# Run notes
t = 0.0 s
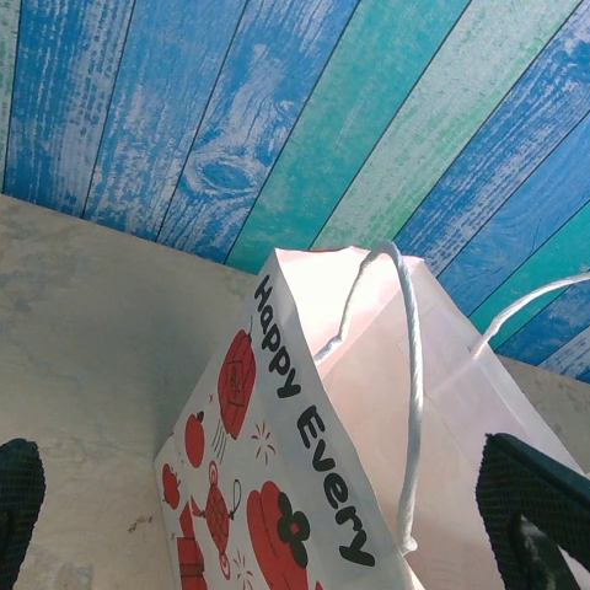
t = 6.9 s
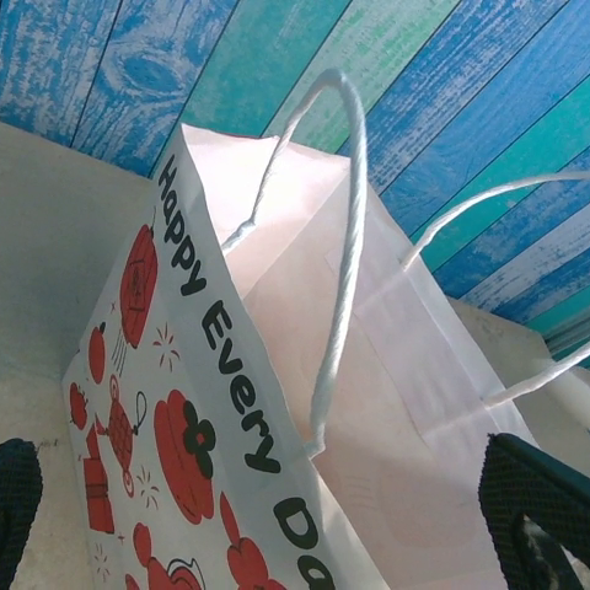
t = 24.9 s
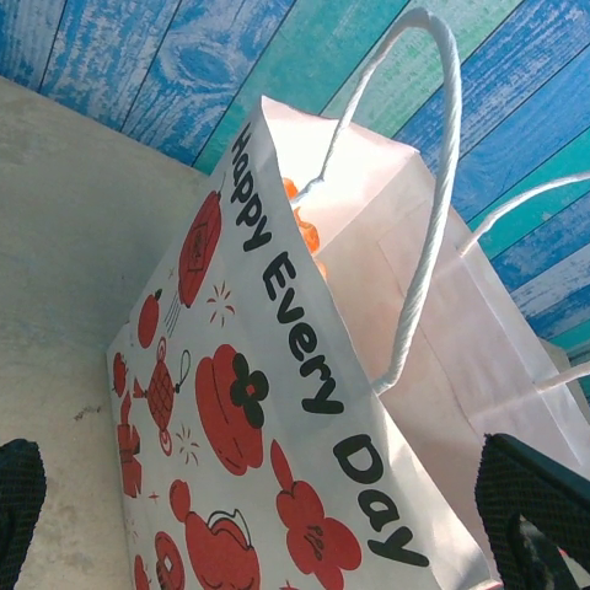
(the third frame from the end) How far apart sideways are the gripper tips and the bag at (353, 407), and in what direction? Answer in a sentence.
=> The sideways correction needed to align the end effector with the bag at (353, 407) is 69 millimeters right.
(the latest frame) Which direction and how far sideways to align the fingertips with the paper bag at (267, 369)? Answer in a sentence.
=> The TCP must translate sideways to align with the paper bag at (267, 369), by 3 millimeters right.
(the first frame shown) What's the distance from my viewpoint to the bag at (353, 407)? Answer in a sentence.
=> Looking through the camera, the bag at (353, 407) is about 349 millimeters away.
